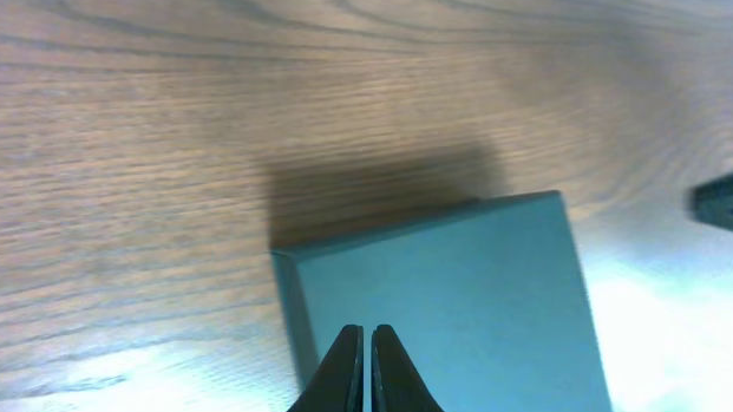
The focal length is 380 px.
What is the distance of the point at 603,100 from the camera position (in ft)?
1.427

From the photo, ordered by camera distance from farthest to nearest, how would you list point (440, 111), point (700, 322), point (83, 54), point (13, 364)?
point (700, 322)
point (440, 111)
point (83, 54)
point (13, 364)

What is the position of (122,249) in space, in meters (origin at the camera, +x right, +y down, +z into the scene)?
(-0.155, 0.028, 0.241)

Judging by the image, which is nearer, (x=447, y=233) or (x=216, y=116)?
(x=447, y=233)

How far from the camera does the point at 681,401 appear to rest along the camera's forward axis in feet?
1.493

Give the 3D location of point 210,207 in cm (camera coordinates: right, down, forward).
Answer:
(-10.8, 0.1, 26.4)

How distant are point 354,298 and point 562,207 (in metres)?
0.170

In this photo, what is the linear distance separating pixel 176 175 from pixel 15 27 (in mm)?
122

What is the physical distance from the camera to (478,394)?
23.8 cm

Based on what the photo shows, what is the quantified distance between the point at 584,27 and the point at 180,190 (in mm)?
454

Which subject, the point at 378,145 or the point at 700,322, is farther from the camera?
the point at 700,322

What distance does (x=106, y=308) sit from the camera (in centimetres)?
23.5

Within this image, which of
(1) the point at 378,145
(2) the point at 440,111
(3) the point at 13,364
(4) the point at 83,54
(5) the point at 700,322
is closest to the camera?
(3) the point at 13,364

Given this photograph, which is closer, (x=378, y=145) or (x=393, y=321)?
(x=393, y=321)

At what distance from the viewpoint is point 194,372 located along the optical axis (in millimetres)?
252

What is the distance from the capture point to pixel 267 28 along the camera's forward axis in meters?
0.288

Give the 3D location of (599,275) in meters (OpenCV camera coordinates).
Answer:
(0.252, 0.076, 0.413)

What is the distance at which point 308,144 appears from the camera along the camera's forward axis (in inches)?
11.59

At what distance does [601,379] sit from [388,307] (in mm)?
185

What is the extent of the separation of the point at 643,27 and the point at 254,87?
48.9 cm

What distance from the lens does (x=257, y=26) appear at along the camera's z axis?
0.285m

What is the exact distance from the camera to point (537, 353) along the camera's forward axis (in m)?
0.258

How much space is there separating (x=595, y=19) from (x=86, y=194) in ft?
1.727
